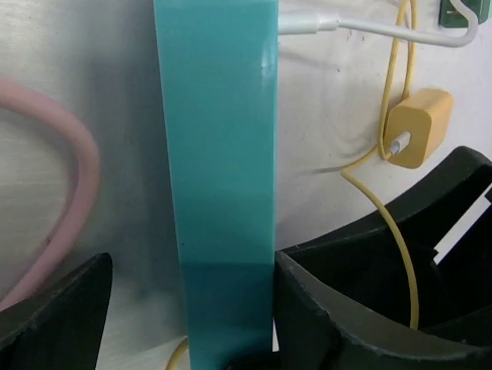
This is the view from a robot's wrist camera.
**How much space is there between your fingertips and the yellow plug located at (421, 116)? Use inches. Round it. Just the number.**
7

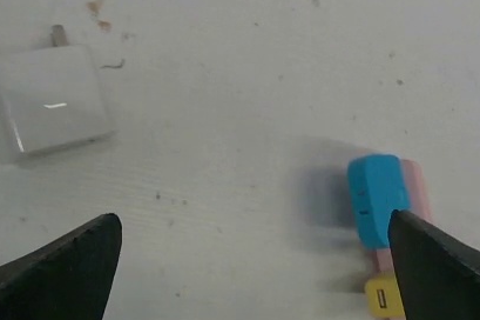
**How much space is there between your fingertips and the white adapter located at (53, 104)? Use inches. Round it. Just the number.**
7

